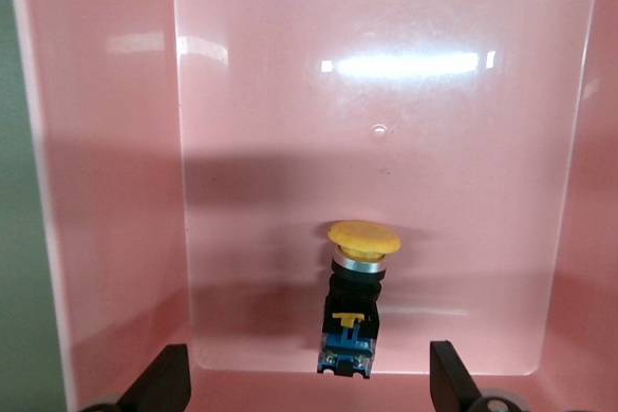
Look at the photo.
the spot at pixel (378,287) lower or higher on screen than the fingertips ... higher
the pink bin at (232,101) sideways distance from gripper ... 45 millimetres to the left
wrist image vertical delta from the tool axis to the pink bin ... 107 millimetres up
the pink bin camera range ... 220 millimetres
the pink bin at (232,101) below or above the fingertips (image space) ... above
